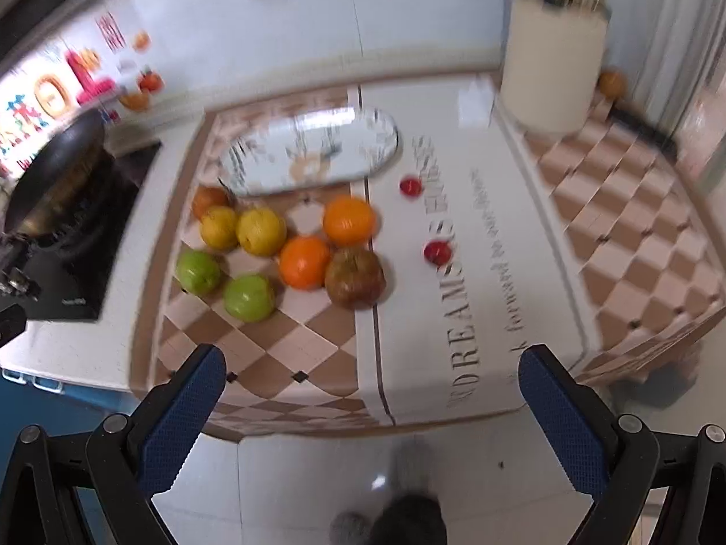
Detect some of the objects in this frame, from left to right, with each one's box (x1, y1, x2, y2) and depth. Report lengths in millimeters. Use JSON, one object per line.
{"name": "green apple", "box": [175, 250, 222, 296], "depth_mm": 391}
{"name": "orange fruit", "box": [191, 185, 230, 220], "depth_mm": 445}
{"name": "yellow lemon", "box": [200, 206, 238, 251], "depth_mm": 417}
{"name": "white rectangular plate", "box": [219, 107, 398, 197], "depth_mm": 527}
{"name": "green apple", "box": [224, 275, 275, 322], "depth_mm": 368}
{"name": "yellow lemon", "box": [237, 208, 287, 257], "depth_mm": 402}
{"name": "orange fruit", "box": [279, 236, 331, 290], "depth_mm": 376}
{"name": "orange fruit", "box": [322, 196, 377, 246], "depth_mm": 402}
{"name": "brown red apple", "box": [325, 246, 387, 309], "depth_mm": 353}
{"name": "small red fruit", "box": [400, 176, 423, 198], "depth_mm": 447}
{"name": "small red fruit", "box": [424, 240, 453, 267], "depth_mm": 389}

